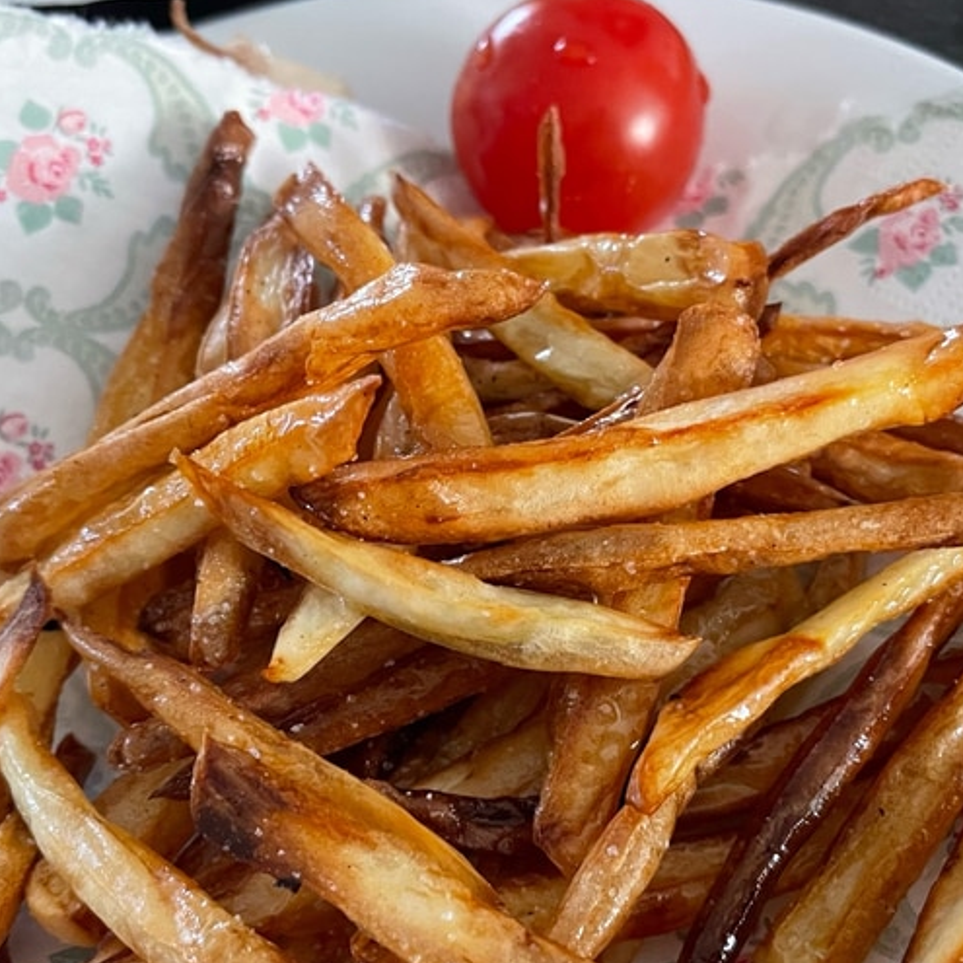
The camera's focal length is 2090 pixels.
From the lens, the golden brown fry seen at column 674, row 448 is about 0.19 m away.
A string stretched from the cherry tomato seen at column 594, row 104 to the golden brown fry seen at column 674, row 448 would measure 0.10 m.
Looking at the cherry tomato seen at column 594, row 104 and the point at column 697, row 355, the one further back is the cherry tomato seen at column 594, row 104.
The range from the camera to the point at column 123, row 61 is 0.29 m.
